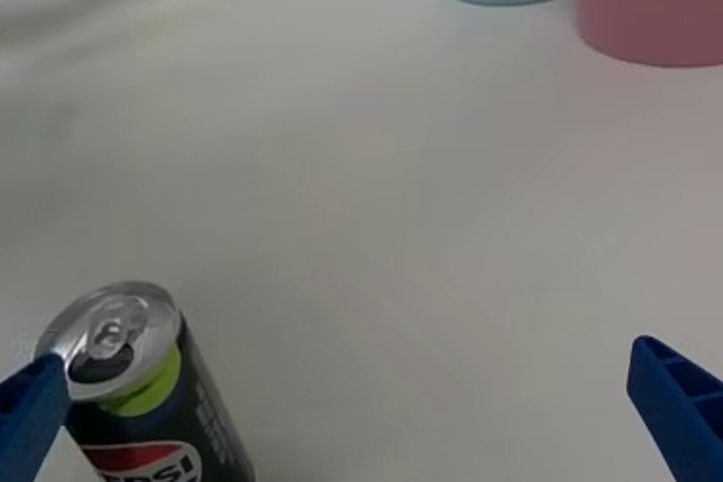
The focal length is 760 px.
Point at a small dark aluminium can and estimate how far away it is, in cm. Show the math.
Location: (140, 393)
Endpoints: (83, 451), (215, 390)
Apparent size = √((215 - 83)² + (451 - 390)²) = 145 px
True size ≈ 4.9 cm
Distance = focal length × true size / apparent size = 760 × 4.9 / 145 = 25.7 cm
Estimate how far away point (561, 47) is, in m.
0.564
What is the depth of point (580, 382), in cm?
32.7
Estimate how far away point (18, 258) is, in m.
0.478
